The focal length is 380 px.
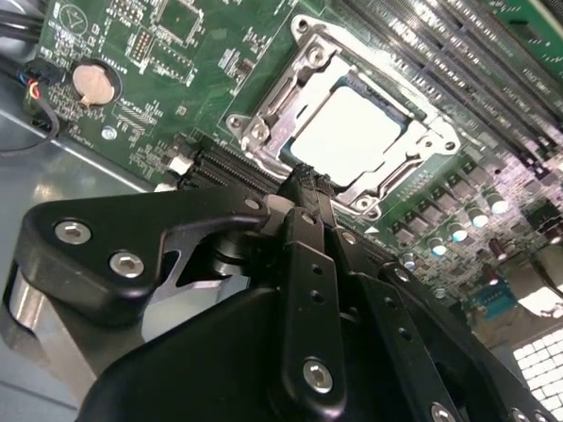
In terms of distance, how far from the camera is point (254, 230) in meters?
0.109

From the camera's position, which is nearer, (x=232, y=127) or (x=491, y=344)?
(x=232, y=127)

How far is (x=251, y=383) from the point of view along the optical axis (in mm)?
63

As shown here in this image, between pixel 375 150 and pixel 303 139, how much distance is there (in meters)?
0.036

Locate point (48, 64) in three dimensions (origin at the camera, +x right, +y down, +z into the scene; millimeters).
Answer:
(-112, -71, 178)

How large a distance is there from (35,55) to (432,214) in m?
0.229

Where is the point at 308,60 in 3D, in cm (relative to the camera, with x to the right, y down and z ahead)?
(1.2, -6.6, 16.4)

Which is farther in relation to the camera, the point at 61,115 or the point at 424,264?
the point at 424,264

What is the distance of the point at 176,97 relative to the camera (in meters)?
0.185

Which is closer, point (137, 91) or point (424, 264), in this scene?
point (137, 91)

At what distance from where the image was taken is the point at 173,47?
17.1cm

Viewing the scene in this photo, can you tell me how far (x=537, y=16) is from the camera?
0.127 metres

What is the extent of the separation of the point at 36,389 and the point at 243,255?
8.8 cm

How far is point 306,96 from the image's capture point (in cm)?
17.3

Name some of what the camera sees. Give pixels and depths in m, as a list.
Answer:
- coin battery (95, 82): 0.177 m
- silver cpu cover (283, 97): 0.175 m

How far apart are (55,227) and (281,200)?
0.252 ft

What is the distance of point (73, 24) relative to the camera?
16.8cm

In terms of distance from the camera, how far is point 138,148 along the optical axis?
0.204 metres
